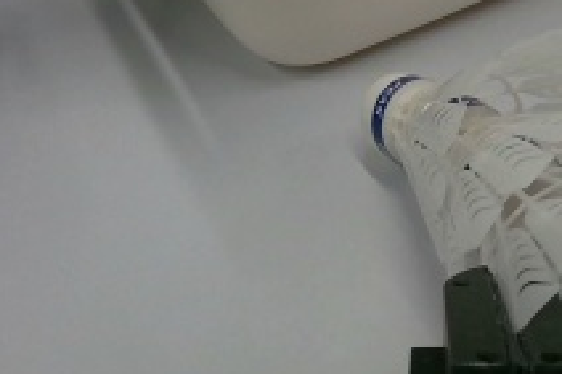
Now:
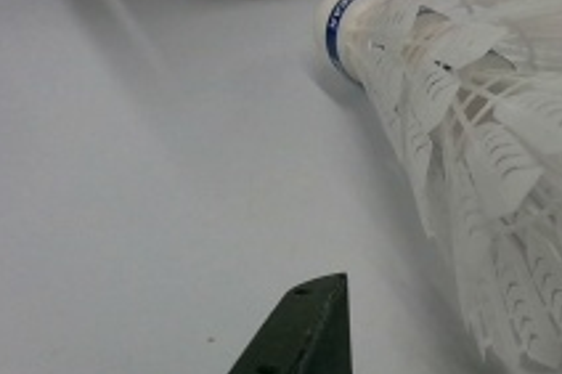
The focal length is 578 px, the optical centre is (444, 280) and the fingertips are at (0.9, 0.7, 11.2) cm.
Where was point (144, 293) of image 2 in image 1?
out of view
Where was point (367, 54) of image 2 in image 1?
[410, 144]
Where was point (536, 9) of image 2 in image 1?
out of view
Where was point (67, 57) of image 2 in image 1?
[127, 133]
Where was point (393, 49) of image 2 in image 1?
[436, 143]
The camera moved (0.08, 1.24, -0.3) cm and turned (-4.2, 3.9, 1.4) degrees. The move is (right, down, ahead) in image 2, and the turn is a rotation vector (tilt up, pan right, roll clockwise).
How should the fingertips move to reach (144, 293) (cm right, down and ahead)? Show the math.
Same point in image 1: out of view, so can't triangulate
Depth by eye ≈ 14.1 cm
Right of the camera = (x - centre x) * depth / focal length = (144 - 444) * 14.1 / 578 = -7.3 cm
Down from the camera = (y - centre y) * depth / focal length = (293 - 280) * 14.1 / 578 = 0.3 cm
Offset = (right, down, depth) - fingertips = (-7.3, 0.3, 14.1) - (0.9, 0.7, 11.2) = (-8.2, -0.4, 2.9) cm
Between the fingers? no
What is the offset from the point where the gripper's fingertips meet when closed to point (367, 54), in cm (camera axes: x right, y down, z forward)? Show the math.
Same point in image 1: (410, 144)
Lens distortion: small
With the camera's turn undone = (410, 144) rotated by (4.2, -3.9, -1.4) degrees = (365, 99)
Parallax in y = 99 - 54 = 45 px
Pixels from centre = 99 - 280 = -181 px
Depth = (focal length * move down - pixels from centre * move ahead) / parallax = (578 * 1.24 - (-181) * (-0.3)) / 45 = (716.72 - 54.3) / 45 = 662.42 / 45 = 14.7 cm
Right of the camera = (x - centre x) * depth / focal length = (367 - 444) * 14.7 / 578 = -2.0 cm
Down from the camera = (y - centre y) * depth / focal length = (54 - 280) * 14.7 / 578 = -5.7 cm
Offset = (right, down, depth) - fingertips = (-2.0, -5.7, 14.7) - (0.9, 0.7, 11.2) = (-2.9, -6.4, 3.5) cm
Between the fingers? no
